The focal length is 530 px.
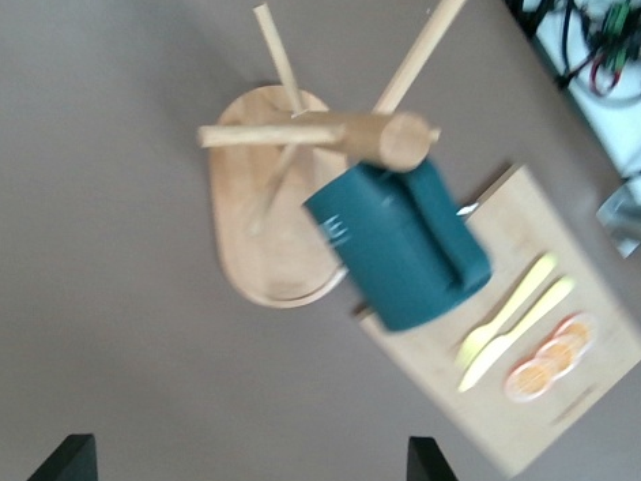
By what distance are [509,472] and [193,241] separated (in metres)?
0.51

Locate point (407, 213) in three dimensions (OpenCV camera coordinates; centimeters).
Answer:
(4.7, -1.4, 29.1)

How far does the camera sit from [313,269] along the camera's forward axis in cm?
54.3

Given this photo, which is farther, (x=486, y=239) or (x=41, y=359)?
(x=486, y=239)

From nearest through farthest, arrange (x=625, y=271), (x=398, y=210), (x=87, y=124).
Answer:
(x=398, y=210), (x=87, y=124), (x=625, y=271)

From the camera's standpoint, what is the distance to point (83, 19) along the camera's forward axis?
17.31 inches

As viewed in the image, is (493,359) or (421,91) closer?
(421,91)

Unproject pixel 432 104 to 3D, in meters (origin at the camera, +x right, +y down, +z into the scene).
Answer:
(0.112, -0.137, 0.548)

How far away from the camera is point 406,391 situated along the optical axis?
0.62 metres

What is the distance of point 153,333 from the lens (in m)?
0.52

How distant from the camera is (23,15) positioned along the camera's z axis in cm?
42.6

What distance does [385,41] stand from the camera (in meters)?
0.52

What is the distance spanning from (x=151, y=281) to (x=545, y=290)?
0.44 meters

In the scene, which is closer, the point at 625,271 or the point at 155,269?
the point at 155,269

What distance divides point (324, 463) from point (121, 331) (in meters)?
0.29

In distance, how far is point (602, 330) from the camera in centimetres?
66.4

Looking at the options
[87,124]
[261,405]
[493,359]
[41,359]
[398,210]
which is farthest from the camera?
[493,359]

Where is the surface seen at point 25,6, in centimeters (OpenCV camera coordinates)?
(-24.3, -19.3, 42.5)

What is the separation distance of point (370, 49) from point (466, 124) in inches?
5.07

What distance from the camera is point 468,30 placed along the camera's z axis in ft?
1.78

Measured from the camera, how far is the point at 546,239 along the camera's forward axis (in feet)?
1.99

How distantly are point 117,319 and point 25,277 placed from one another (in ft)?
0.31

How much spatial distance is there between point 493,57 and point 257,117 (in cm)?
25.2
